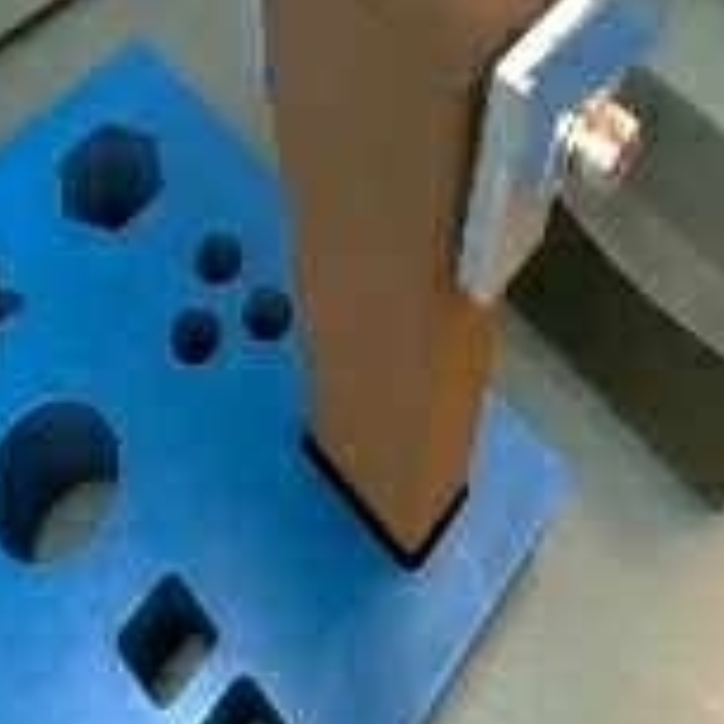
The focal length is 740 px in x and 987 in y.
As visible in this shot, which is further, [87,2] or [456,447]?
[87,2]

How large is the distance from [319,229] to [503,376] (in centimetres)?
17.2

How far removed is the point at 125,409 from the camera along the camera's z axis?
0.251 m

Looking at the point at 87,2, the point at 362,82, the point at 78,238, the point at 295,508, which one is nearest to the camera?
the point at 362,82

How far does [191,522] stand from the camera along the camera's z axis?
23.7 cm

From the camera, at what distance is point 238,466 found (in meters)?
0.245

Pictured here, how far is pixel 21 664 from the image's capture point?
8.55 inches

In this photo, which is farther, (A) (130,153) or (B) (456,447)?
(A) (130,153)

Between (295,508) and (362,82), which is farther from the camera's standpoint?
(295,508)

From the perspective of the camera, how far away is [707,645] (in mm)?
282

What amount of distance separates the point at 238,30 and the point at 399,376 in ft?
0.894

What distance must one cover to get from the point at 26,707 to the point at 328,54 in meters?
0.168

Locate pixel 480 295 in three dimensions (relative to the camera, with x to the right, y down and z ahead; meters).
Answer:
(0.022, -0.009, 0.137)

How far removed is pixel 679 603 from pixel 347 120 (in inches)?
8.65

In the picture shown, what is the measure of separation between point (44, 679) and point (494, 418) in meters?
0.153

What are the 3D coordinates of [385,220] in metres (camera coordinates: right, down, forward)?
(0.005, -0.021, 0.144)

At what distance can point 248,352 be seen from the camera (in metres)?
0.262

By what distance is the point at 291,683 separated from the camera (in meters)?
0.220

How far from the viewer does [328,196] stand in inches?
6.17

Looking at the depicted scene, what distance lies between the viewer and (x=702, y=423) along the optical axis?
285mm

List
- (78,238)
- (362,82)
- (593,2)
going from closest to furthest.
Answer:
(593,2) → (362,82) → (78,238)

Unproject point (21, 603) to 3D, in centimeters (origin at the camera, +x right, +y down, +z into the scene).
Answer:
(-10.3, 5.5, 22.4)

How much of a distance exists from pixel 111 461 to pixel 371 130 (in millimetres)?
178
